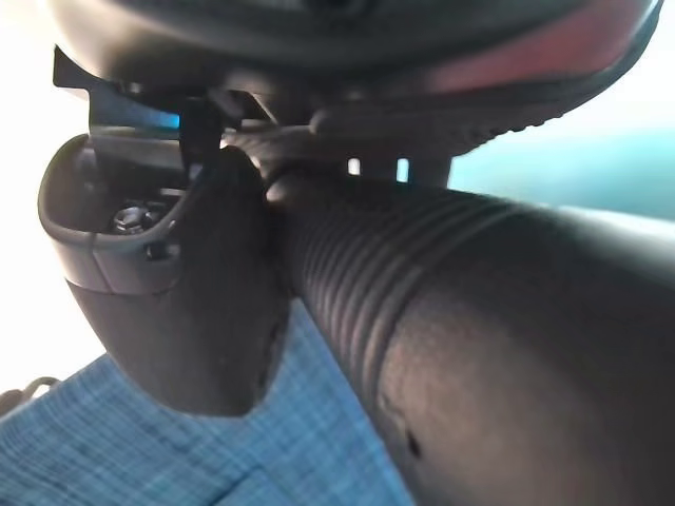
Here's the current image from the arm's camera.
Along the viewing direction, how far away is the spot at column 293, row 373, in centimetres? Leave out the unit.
9.6

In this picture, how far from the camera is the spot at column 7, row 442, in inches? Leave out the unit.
3.3

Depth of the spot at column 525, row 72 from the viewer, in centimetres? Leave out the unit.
4.5

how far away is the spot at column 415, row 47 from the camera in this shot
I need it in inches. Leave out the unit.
1.6

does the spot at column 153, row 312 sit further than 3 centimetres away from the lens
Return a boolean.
True

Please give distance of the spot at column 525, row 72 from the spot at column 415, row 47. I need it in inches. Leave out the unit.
0.7

